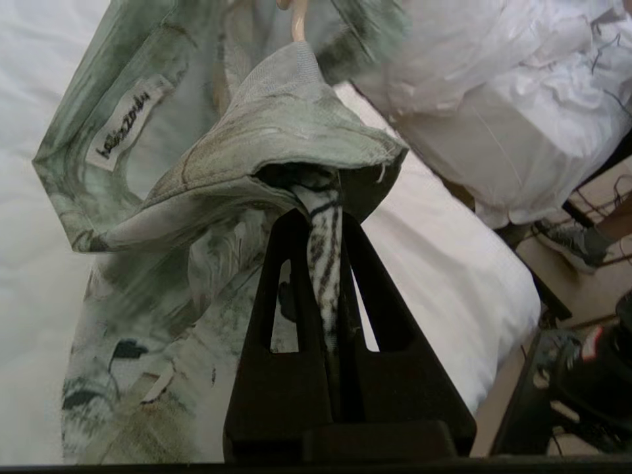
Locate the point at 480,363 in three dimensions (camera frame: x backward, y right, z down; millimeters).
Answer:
(-526, 196, 152)

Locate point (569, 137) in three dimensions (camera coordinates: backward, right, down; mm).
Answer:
(-1036, 579, -228)

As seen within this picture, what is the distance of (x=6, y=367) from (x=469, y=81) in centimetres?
103.0

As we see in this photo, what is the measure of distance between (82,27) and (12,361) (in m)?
0.423

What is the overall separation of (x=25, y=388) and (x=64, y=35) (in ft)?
1.393

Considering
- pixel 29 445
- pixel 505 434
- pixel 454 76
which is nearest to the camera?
pixel 29 445

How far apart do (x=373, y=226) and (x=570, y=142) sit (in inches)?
28.48

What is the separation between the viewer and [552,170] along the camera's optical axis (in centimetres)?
106.7

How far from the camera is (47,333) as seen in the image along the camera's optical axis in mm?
345

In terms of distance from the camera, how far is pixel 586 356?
1.654 ft

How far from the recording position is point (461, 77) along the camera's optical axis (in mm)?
1013

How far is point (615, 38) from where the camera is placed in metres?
1.142

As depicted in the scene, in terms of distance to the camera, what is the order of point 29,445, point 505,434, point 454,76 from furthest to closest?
point 454,76
point 505,434
point 29,445

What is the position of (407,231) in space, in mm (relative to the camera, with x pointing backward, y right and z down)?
(-582, 120, -7)

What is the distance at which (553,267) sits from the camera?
5.691ft

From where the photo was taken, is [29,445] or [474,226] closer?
[29,445]

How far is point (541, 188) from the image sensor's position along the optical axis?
1.111 metres

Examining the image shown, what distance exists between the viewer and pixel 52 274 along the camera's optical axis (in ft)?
1.203

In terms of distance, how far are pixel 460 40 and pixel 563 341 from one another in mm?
685

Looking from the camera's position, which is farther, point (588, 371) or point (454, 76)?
point (454, 76)

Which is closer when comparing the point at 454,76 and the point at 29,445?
the point at 29,445

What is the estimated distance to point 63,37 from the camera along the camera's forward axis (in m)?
0.502

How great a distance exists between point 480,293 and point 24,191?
0.532m
